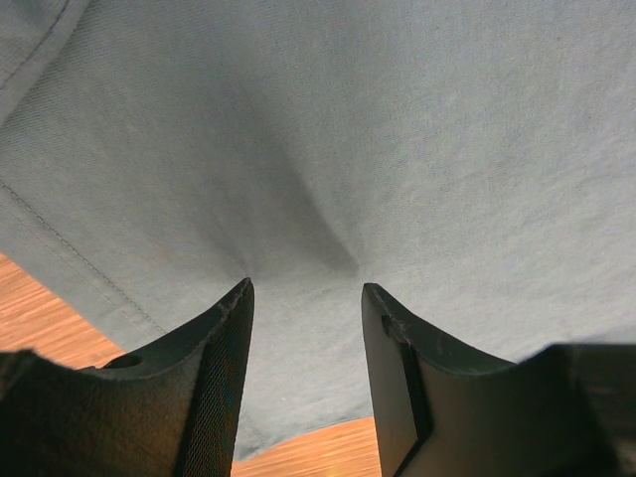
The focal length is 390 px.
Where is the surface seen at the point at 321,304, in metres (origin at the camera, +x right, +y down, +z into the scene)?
(0.001, 0.028, 0.172)

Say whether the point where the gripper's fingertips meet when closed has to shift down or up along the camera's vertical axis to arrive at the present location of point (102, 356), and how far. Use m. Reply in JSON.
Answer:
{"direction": "down", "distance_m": 0.038}

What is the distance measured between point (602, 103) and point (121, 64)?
142 millimetres

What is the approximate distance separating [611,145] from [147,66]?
14.8cm

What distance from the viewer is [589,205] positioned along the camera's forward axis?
0.146 metres

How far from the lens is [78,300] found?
6.26 inches

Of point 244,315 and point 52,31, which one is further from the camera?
point 244,315

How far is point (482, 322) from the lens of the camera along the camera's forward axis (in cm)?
18.9

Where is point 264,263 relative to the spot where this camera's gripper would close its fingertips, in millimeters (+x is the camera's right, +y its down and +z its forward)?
(-18, -9, 5)

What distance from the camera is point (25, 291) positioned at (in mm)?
156

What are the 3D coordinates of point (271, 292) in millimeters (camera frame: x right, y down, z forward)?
(-20, 22, 165)

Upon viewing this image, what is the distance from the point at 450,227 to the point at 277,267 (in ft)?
0.226

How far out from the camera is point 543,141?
5.01 inches

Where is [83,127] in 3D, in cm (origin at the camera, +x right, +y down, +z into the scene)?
(-6.9, -3.3, 11.3)

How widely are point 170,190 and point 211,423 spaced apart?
77 millimetres

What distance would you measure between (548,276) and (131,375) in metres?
0.170

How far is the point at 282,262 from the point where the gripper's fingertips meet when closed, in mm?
15

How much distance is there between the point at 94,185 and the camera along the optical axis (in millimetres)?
126

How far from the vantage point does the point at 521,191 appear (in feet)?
0.457

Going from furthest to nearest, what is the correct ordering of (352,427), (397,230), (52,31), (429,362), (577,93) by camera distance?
(352,427)
(397,230)
(577,93)
(52,31)
(429,362)

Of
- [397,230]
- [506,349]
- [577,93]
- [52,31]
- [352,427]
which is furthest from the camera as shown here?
[352,427]

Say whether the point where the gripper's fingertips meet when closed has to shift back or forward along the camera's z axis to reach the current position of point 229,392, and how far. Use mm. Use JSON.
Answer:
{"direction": "back", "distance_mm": 46}

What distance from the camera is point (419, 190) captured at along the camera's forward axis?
0.136 meters

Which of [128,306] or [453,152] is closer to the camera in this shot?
[453,152]

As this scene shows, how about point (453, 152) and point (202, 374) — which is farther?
point (453, 152)

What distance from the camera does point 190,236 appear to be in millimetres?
142

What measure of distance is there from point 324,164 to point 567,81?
77mm
